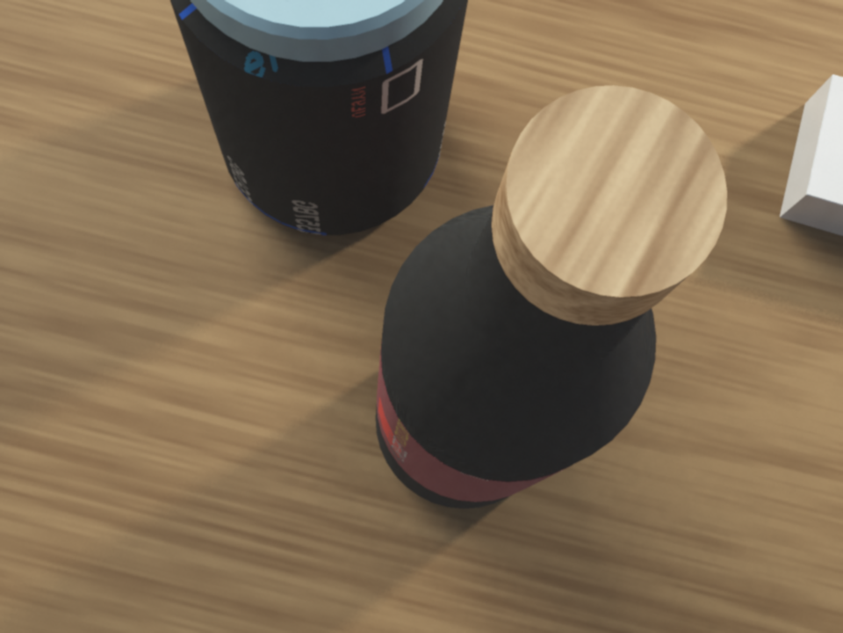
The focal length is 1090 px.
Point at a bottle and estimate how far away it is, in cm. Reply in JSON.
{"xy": [545, 299], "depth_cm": 15.4}
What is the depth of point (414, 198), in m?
0.380
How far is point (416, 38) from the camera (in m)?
0.263
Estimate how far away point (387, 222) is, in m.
0.386
